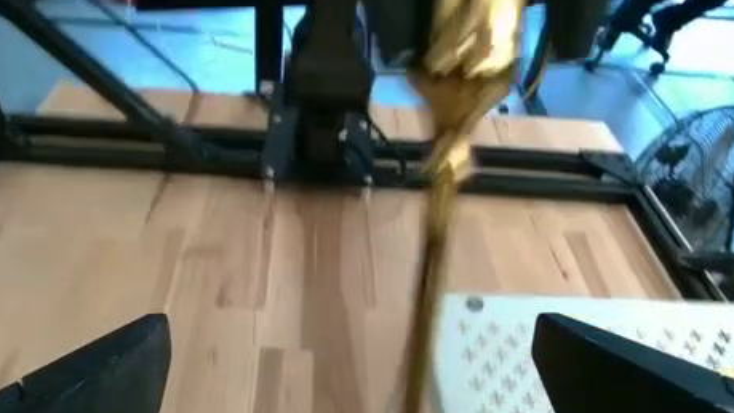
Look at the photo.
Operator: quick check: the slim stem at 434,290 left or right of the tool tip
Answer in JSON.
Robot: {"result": "right"}
